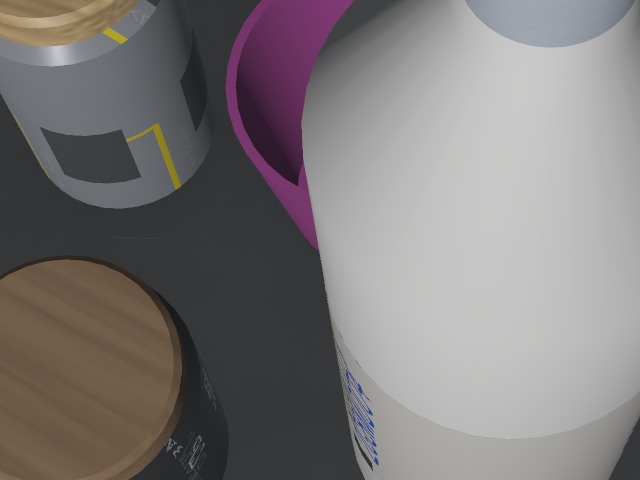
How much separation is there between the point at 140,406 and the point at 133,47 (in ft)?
0.338

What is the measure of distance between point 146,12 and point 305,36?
0.239 feet

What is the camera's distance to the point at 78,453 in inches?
17.47

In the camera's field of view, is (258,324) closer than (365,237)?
No

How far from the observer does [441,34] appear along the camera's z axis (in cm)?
27.6

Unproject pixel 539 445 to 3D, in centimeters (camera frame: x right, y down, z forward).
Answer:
(5.1, 4.8, 38.7)

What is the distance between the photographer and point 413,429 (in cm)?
39.9

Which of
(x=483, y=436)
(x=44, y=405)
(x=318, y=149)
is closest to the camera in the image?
(x=318, y=149)

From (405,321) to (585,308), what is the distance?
3.7 cm

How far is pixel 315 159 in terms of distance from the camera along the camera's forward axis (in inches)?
12.55

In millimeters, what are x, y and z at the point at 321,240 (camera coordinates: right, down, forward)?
(0, 0, 341)

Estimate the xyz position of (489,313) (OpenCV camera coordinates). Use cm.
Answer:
(3.1, 1.4, 30.4)

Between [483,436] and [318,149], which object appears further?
[483,436]

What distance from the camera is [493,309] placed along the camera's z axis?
304 mm

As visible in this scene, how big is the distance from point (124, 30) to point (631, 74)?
222 mm

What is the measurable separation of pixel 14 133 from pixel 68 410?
16.7 cm

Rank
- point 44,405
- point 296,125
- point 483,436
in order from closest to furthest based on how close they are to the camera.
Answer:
point 483,436
point 44,405
point 296,125

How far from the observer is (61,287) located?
46.1 cm

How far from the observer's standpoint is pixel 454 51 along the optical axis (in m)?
0.274

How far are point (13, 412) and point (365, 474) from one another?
12.6 cm

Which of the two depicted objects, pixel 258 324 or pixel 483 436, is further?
pixel 258 324

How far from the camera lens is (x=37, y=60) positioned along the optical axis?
465mm

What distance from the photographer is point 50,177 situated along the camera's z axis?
0.568 meters
